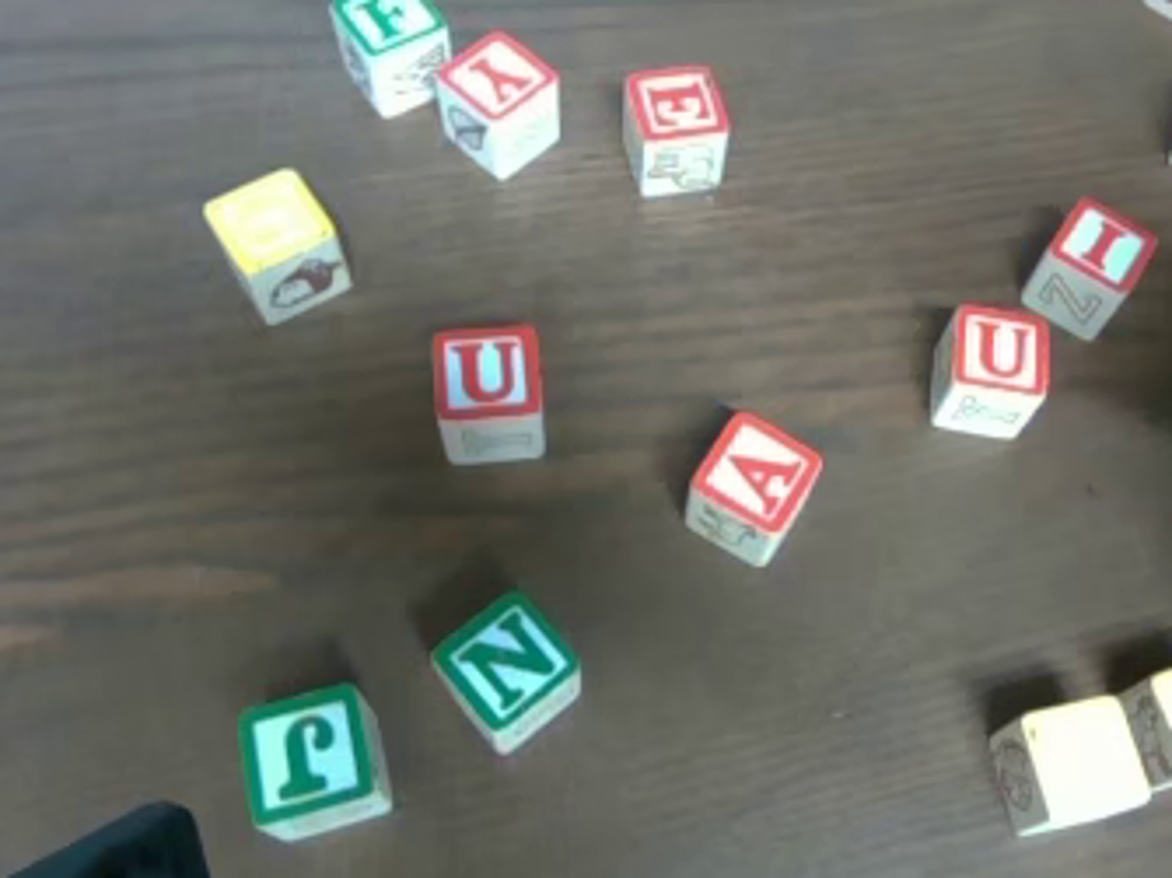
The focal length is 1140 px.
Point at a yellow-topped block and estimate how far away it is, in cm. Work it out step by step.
Position in the image: (271, 222)
Edges: (223, 244), (313, 198)
Size in pixels = sqrt((313 - 223)^2 + (244 - 198)^2) = 101 px
Real size ≈ 3.0 cm
Depth = focal length * real size / size in pixels = 1140 * 3.0 / 101 = 33.9 cm
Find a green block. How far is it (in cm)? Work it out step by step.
Position in the image: (505, 659)
Edges: (472, 619), (548, 720)
Size in pixels = sqrt((548 - 472)^2 + (720 - 619)^2) = 126 px
Real size ≈ 3.3 cm
Depth = focal length * real size / size in pixels = 1140 * 3.3 / 126 = 29.9 cm
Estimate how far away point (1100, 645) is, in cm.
35.7
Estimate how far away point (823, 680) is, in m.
0.341
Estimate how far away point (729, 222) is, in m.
0.404
